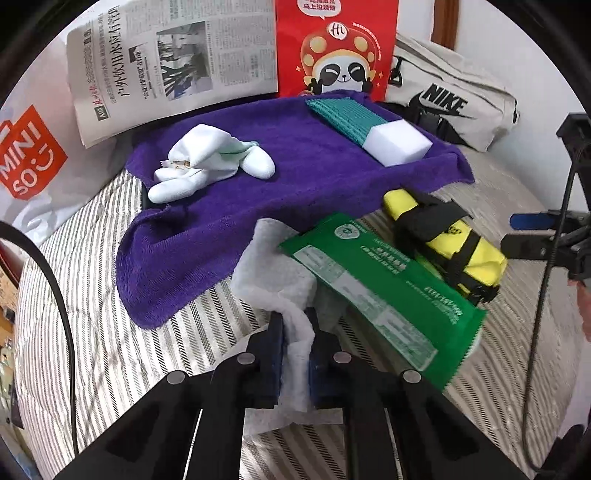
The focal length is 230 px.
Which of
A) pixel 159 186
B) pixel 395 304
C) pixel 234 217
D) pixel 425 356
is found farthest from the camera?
pixel 159 186

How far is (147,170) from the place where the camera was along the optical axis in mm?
163

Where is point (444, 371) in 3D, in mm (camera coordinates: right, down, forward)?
(68, 51, 74)

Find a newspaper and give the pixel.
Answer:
[174,63]

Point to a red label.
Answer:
(30, 163)

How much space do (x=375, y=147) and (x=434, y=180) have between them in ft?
0.244

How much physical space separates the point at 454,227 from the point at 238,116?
27.2 centimetres

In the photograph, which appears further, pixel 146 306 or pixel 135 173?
pixel 135 173

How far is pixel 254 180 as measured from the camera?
0.195 m

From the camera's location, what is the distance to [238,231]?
12.6 cm

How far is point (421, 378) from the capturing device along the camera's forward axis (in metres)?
0.062

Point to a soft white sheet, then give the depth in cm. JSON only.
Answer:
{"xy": [273, 266], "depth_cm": 12.4}

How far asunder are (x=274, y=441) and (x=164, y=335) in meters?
0.090

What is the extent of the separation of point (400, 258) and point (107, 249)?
0.233 meters

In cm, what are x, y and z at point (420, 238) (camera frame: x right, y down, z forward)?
(8.0, -1.1, 12.5)

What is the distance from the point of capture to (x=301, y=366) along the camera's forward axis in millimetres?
85

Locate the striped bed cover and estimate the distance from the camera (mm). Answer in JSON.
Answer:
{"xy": [111, 332], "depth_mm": 115}

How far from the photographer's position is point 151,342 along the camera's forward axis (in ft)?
0.378

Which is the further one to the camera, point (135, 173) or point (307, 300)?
point (135, 173)

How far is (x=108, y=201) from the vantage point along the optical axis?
19.4cm

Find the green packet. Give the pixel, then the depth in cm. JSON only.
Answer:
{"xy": [373, 292], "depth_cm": 10.9}

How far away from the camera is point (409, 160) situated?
19.6cm

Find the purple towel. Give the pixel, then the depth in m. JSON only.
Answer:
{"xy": [207, 236], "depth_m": 0.119}
